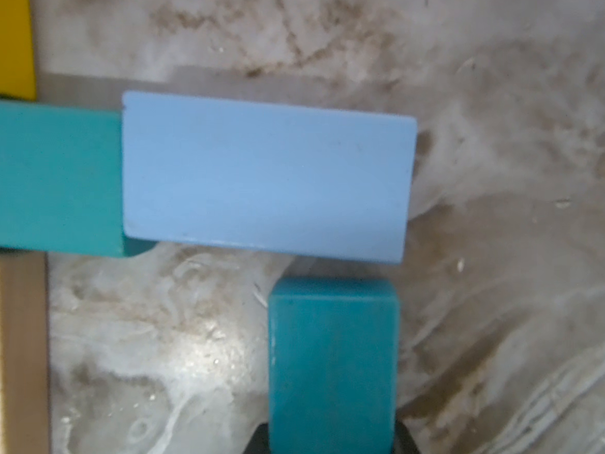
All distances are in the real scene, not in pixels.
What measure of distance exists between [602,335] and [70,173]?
13.1 centimetres

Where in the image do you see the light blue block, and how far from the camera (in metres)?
[266, 176], 0.073 metres

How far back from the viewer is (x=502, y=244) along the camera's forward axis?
8.3 centimetres

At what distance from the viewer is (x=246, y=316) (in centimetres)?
9.3

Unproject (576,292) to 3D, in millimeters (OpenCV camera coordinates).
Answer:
(70, 15, 82)

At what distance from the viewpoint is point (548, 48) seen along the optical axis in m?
0.08

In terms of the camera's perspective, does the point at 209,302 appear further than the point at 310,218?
Yes

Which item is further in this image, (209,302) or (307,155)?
(209,302)

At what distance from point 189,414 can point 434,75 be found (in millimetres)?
105

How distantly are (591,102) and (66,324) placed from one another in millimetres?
143

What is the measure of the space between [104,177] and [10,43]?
0.120ft

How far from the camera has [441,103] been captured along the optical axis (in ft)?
0.27

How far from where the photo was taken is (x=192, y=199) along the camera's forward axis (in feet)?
0.25

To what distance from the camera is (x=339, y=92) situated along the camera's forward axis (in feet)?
0.28

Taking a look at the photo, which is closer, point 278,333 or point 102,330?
point 278,333

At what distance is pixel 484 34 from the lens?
78 millimetres

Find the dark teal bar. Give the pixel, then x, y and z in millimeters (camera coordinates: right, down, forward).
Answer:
[334,364], at (7, 29, 76)

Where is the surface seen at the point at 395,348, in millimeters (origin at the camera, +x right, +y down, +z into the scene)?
(21, 25, 75)

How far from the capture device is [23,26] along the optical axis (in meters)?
0.09
